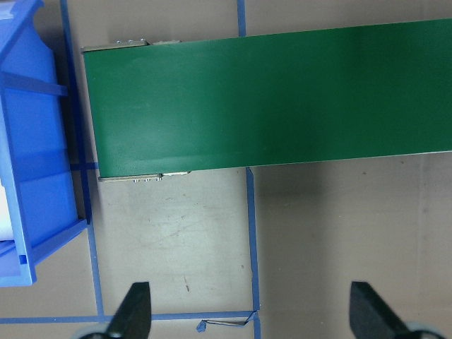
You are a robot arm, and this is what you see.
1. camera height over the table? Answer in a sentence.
The camera is at 459 mm.
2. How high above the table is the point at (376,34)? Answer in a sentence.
It's 64 mm up.
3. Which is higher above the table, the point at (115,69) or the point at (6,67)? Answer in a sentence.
The point at (6,67) is higher.
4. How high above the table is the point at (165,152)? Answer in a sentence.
It's 68 mm up.
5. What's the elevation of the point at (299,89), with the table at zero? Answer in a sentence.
Its height is 66 mm.
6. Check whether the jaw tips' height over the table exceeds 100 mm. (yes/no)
yes
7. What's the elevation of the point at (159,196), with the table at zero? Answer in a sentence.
Its height is 0 mm.
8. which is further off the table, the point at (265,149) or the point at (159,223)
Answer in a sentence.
It's the point at (265,149).
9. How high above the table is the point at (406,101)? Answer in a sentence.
Its height is 64 mm.
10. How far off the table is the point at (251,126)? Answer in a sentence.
It's 67 mm up.
